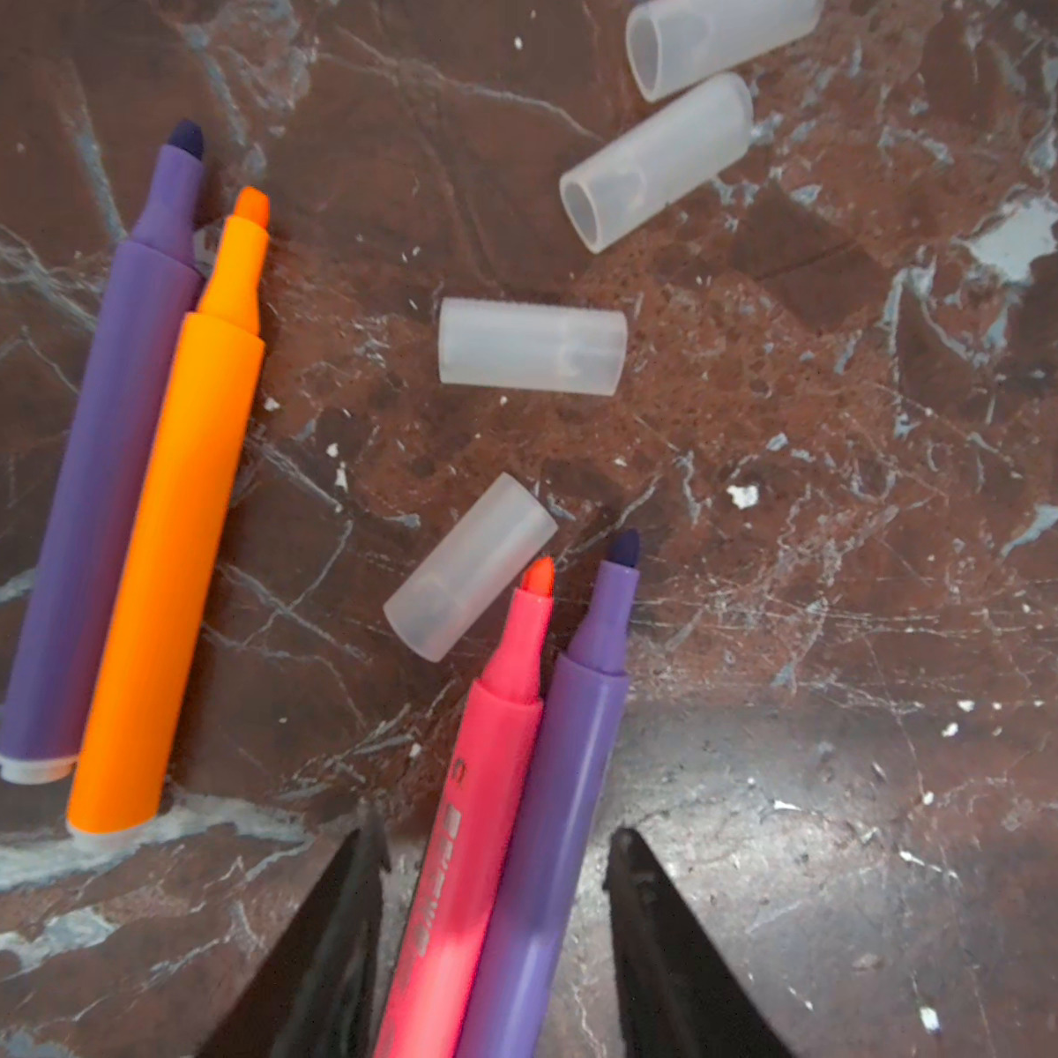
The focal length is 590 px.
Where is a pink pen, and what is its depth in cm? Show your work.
Pixel: (494, 733)
Edges: (440, 802), (513, 821)
Apparent size = sqrt((513 - 440)**2 + (821 - 802)**2) = 75 px
Actual size ~ 1.5 cm
Depth = focal length * actual size / apparent size = 590 * 1.5 / 75 = 11.8 cm
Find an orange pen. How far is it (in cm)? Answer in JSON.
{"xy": [174, 512], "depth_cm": 11.3}
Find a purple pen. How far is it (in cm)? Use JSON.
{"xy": [575, 761], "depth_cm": 11.4}
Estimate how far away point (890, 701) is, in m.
0.128
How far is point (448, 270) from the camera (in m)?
0.126
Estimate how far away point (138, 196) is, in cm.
12.4
